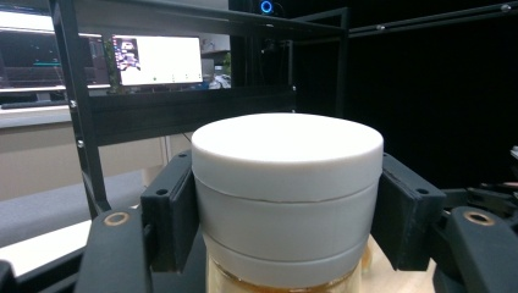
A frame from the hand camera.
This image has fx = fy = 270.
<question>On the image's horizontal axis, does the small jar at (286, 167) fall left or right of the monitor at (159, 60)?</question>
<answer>right</answer>
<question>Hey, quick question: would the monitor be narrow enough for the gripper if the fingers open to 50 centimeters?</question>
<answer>yes</answer>
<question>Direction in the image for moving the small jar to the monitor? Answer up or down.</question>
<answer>up</answer>
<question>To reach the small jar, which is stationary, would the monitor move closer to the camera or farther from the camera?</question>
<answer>closer</answer>
